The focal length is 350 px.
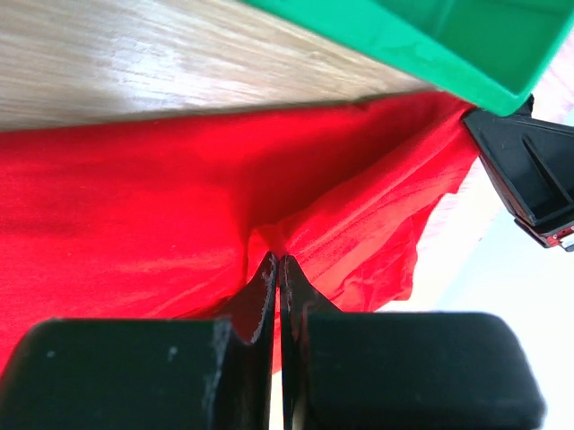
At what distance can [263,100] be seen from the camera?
156 mm

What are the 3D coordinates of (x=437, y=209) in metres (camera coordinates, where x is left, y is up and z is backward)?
(-0.158, 0.008, -0.371)

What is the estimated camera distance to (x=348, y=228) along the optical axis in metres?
0.232

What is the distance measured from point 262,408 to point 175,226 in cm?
10.5

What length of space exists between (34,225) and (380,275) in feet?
0.897

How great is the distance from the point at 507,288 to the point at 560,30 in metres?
0.566

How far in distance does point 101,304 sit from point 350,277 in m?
0.190

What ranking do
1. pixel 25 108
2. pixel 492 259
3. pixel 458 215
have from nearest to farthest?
1. pixel 25 108
2. pixel 458 215
3. pixel 492 259

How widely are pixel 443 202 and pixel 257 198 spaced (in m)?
0.262

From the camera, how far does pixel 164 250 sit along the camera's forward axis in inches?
6.34

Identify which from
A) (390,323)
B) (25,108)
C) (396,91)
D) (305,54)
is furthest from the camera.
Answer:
(396,91)

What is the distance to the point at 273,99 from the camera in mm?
160

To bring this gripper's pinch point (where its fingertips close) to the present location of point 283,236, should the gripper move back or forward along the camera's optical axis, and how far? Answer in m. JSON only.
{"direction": "forward", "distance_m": 0.030}

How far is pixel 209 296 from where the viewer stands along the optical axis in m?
0.200

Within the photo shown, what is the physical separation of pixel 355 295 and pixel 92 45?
27.0 cm

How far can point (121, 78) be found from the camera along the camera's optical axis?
11.6cm

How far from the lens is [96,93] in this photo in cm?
11.3

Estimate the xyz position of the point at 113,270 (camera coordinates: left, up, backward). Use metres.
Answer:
(0.075, -0.023, -0.150)

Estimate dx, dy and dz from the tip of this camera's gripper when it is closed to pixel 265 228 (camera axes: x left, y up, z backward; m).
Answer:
(0.008, 0.012, -0.039)

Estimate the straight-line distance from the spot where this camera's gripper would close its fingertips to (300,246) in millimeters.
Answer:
39

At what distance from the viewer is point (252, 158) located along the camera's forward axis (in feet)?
0.544

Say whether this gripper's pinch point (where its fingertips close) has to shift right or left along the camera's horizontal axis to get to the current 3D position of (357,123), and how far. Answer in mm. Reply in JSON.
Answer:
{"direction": "right", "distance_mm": 42}

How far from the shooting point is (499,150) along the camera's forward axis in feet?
0.721

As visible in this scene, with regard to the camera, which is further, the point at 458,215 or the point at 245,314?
the point at 458,215

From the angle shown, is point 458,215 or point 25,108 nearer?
point 25,108

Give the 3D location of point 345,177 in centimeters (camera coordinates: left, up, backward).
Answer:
(-3.5, 2.4, -21.4)

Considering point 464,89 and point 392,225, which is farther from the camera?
point 392,225
